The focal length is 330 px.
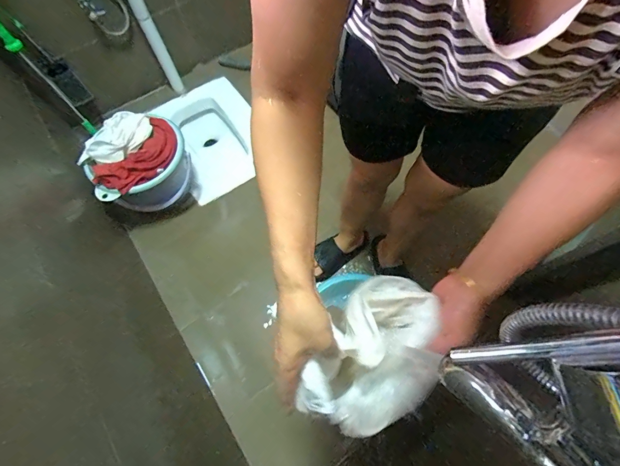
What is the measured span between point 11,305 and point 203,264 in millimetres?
568

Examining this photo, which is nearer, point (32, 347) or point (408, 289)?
point (408, 289)

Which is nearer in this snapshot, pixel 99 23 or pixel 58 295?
pixel 58 295

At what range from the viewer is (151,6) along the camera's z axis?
3.835 feet

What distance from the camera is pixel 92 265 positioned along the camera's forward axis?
1.048m

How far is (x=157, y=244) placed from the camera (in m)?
1.173

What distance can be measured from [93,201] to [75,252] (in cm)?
16.3

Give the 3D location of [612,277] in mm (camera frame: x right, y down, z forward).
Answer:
(583, 86, 632)

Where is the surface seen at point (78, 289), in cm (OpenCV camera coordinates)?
(-72.0, 17.6, 102.3)

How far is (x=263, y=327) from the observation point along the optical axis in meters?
1.071

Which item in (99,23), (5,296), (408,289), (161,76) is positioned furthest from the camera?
(161,76)

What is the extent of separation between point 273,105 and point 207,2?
138.8cm

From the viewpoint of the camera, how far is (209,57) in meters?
1.529

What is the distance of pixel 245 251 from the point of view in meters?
1.408

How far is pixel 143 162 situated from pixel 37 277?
440mm

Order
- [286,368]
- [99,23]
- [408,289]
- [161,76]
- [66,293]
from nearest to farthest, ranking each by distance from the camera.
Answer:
[286,368] → [408,289] → [66,293] → [99,23] → [161,76]

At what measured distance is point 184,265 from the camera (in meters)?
1.246

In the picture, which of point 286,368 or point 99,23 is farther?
point 99,23

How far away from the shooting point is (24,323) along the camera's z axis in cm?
91.7

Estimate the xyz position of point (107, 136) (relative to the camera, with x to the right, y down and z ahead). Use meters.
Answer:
(-0.631, -0.302, 1.026)

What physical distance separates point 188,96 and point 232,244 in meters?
0.718

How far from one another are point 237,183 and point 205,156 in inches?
7.63

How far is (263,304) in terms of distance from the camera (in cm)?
111.1
